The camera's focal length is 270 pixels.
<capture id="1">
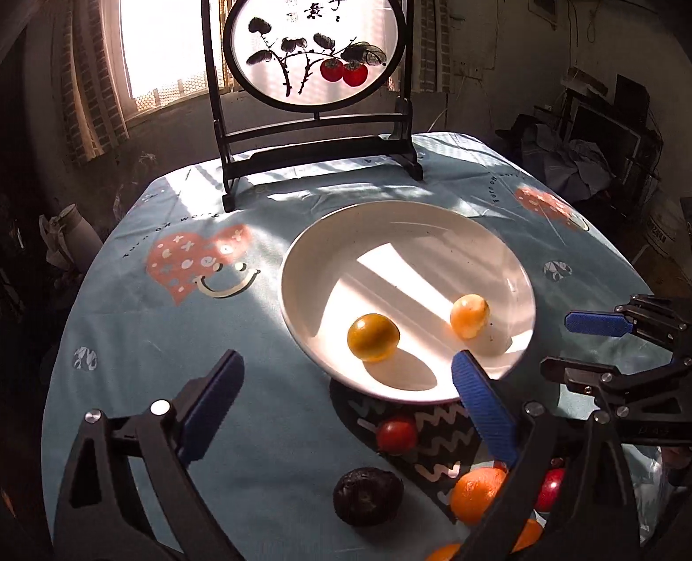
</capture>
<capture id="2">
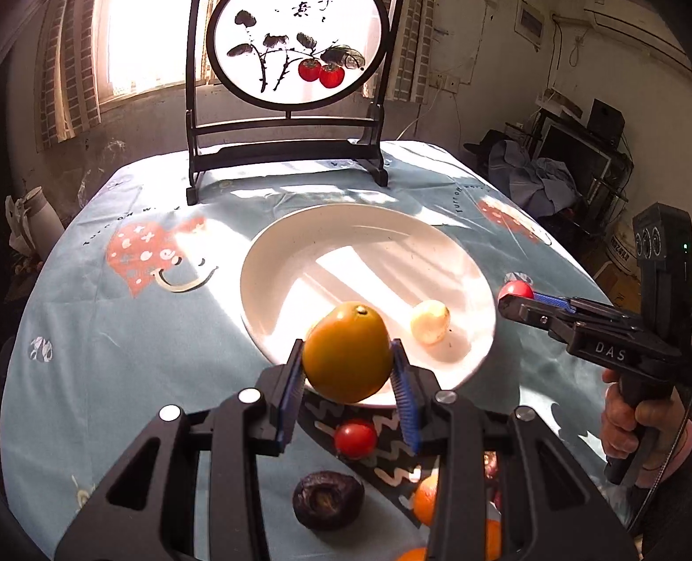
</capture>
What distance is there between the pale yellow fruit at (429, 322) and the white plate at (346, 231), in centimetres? roughly 16.6 centimeters
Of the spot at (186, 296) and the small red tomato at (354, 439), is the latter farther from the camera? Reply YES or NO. NO.
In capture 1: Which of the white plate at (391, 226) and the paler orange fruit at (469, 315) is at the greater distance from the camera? The white plate is more distant.
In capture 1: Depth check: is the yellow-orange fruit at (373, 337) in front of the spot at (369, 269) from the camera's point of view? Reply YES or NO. YES.
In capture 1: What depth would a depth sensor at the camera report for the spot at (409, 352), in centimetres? I'd estimate 22.5 centimeters.
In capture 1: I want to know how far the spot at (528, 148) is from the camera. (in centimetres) 87.6 centimeters.
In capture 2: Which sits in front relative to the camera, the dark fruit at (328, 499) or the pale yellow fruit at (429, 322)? The dark fruit is nearer the lens.
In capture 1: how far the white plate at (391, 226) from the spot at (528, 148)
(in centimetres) That's roughly 103.6 centimeters.
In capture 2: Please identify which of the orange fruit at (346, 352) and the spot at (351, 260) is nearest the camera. The orange fruit at (346, 352).
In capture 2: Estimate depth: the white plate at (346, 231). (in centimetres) Close to 33.6 centimeters.
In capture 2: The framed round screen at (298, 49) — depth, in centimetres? It's roughly 31.9 centimeters from the lens.
